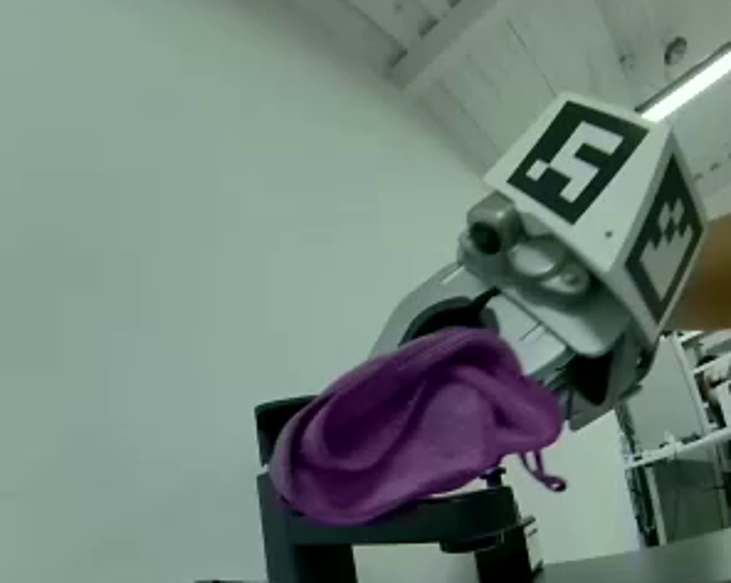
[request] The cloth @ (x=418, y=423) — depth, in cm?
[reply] 13.6 cm
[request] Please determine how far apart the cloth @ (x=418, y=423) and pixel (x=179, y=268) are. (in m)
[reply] 0.249 m
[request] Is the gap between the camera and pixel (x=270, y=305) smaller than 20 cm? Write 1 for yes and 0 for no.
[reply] 0
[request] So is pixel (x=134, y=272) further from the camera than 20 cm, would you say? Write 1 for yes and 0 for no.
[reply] 1
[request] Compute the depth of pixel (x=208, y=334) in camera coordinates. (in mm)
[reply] 282 mm
